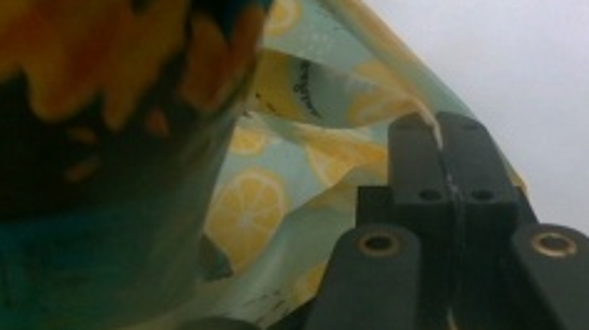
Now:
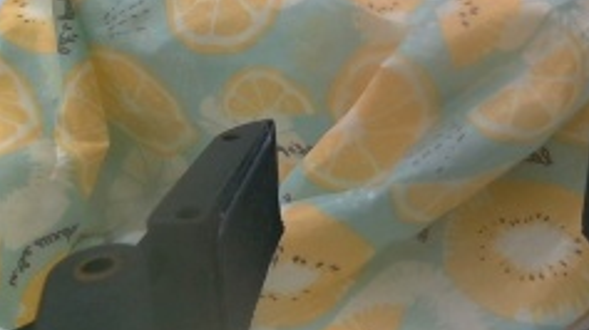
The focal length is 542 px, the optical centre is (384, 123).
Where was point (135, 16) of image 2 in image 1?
out of view
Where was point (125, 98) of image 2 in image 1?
out of view
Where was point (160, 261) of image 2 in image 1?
on the gripper
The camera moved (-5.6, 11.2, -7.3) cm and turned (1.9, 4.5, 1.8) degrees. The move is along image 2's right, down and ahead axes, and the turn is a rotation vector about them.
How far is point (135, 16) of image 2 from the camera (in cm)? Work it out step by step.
Match in image 1: out of view, so can't triangulate
Depth ≈ 18.9 cm
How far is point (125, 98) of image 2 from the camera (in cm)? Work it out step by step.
Match in image 1: out of view, so can't triangulate
Depth ≈ 19.8 cm
